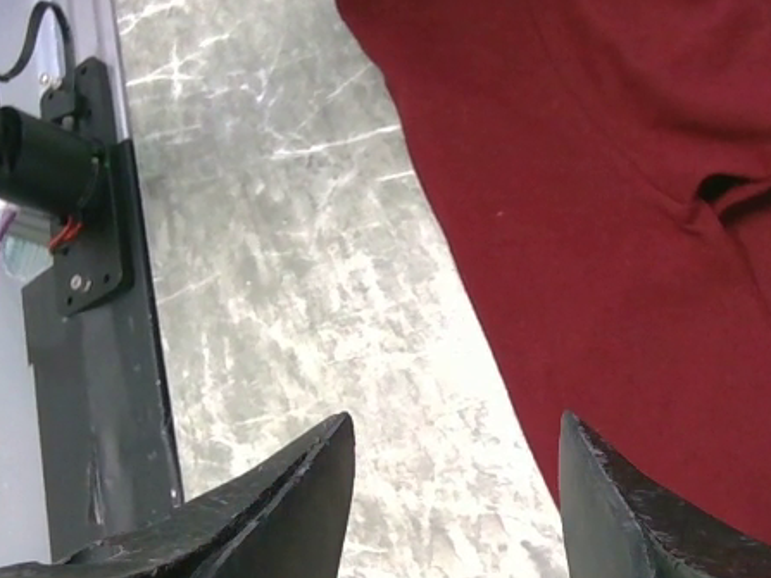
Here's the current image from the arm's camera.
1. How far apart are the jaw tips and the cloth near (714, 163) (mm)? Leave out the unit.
207
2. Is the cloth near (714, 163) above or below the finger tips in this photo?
above
